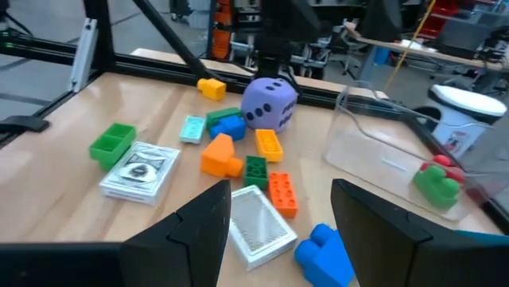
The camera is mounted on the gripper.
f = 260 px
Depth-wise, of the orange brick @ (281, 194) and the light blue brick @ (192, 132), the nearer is the orange brick.
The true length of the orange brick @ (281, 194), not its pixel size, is 6.6 cm.
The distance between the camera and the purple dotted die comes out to 44.2 cm.
